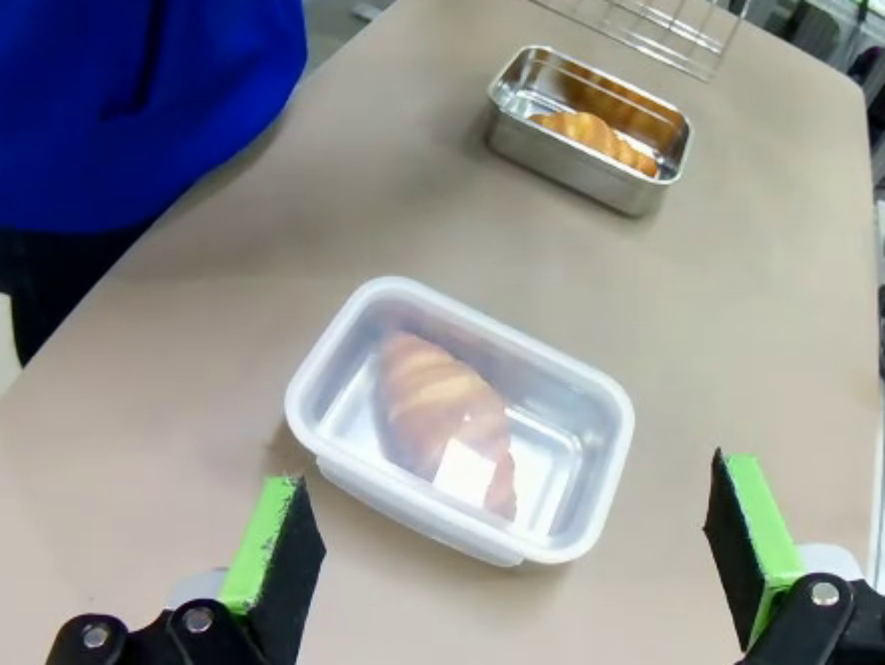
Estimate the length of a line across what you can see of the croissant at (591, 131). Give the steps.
True span ~ 10.7 cm
Edge pixels: (555, 114), (656, 163)
Span in pixels = sqrt((656 - 555)**2 + (163 - 114)**2) = 112 px
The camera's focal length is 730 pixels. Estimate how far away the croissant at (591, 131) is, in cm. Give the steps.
Depth = focal length * true span / span in pixels = 730 * 10.7 / 112 = 69.7 cm
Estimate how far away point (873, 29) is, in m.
1.645
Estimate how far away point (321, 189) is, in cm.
57.4
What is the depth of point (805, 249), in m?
0.696
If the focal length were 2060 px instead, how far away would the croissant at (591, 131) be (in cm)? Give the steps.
Depth = focal length * true span / span in pixels = 2060 * 10.7 / 112 = 196.8 cm
